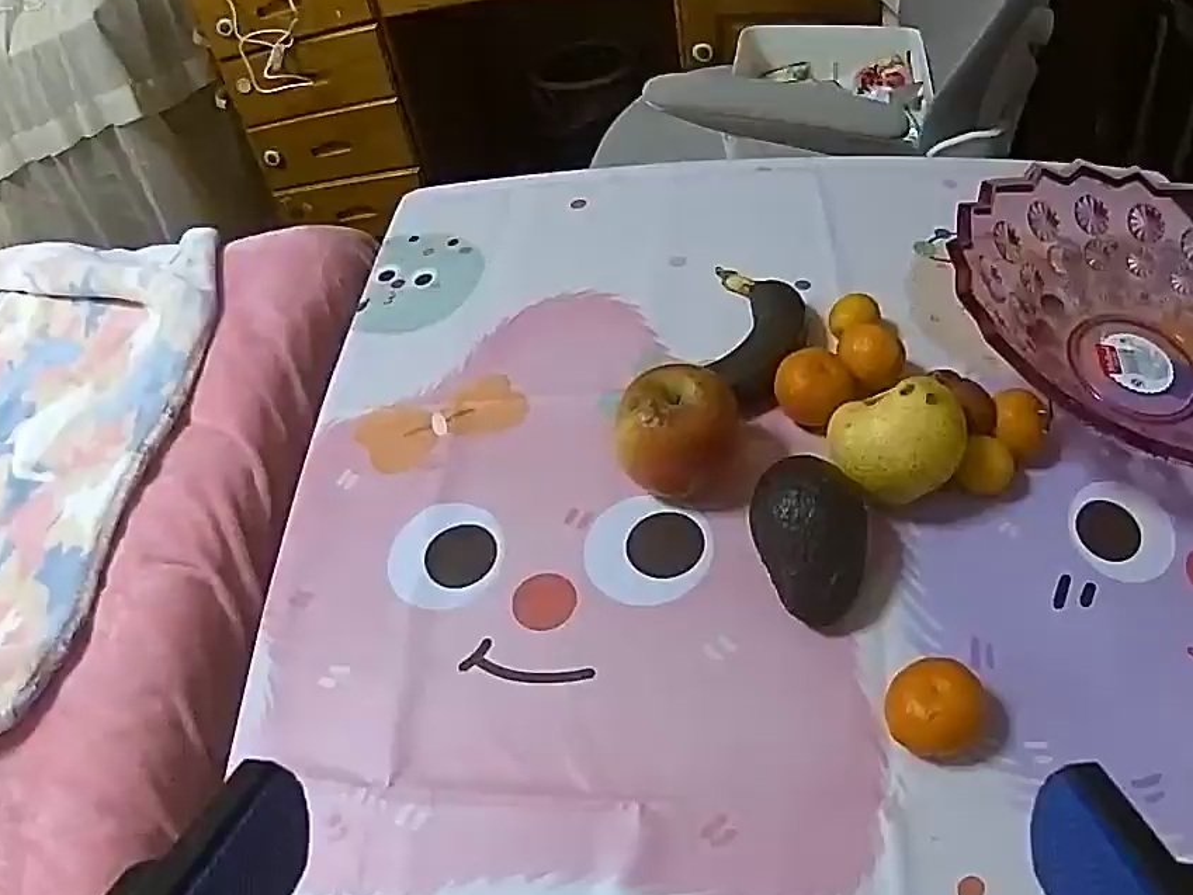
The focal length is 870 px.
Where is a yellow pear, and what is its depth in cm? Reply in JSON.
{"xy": [897, 440], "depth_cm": 40.9}
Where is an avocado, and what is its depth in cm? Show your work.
Position in the image: (808, 537)
Edges: (808, 455), (808, 627)
Apparent size = 627 - 455 = 172 px
Real size ≈ 8.2 cm
Distance = focal length × real size / apparent size = 870 × 8.2 / 172 = 41.5 cm
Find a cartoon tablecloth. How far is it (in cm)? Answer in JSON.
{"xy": [607, 839], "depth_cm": 37.3}
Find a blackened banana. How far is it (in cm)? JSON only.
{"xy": [767, 340], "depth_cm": 49.9}
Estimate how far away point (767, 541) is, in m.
0.411
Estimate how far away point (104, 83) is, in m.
1.152
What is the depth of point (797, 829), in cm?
36.6
